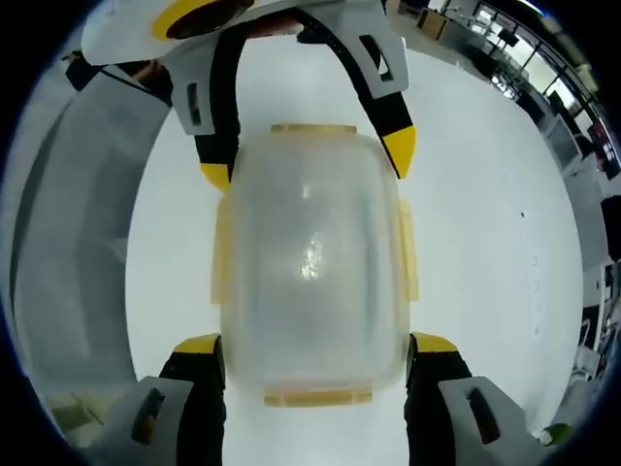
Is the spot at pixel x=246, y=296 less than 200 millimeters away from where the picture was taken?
yes
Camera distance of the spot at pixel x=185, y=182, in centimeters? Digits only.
19.5
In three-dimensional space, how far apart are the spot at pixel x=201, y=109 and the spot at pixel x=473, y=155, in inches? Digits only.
13.7
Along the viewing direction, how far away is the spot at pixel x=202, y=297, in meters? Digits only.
0.166
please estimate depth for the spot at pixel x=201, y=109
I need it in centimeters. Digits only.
8.7
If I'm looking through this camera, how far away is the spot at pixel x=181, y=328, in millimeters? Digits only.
156
